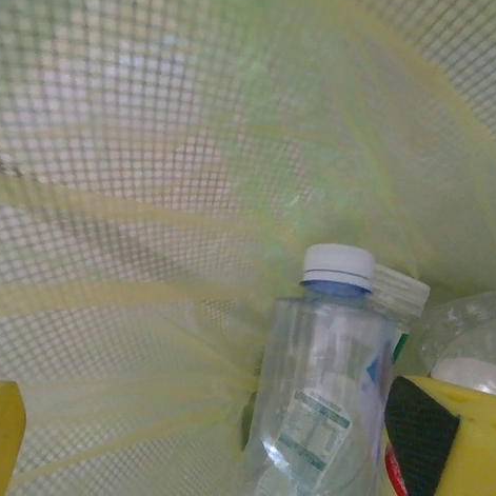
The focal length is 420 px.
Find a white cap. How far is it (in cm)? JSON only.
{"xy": [333, 263], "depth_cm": 18.5}
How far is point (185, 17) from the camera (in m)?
0.084
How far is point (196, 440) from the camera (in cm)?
21.8
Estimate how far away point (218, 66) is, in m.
0.095
